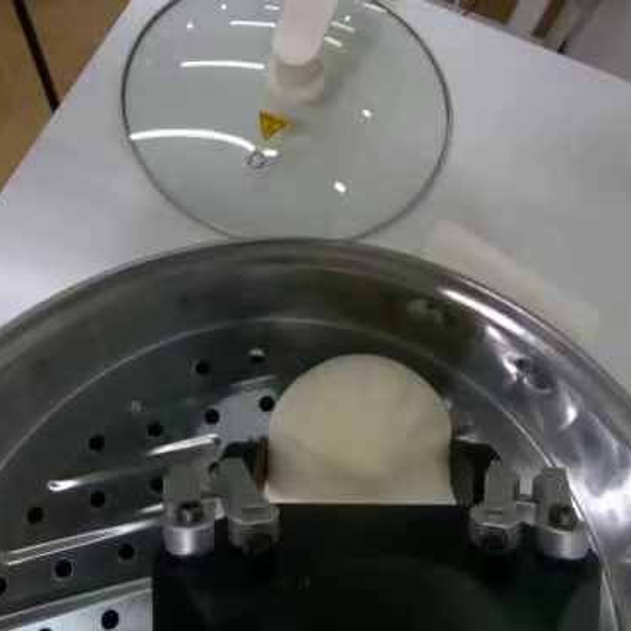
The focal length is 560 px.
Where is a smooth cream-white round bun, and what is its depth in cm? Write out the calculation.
Location: (357, 429)
Edges: (268, 428), (451, 428)
Size in pixels = 451 - 268 = 183 px
Physical size ≈ 7.4 cm
Depth = focal length × physical size / size in pixels = 560 × 7.4 / 183 = 22.6 cm
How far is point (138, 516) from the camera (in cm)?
23.3
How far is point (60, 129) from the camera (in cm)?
45.9
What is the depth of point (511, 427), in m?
0.258
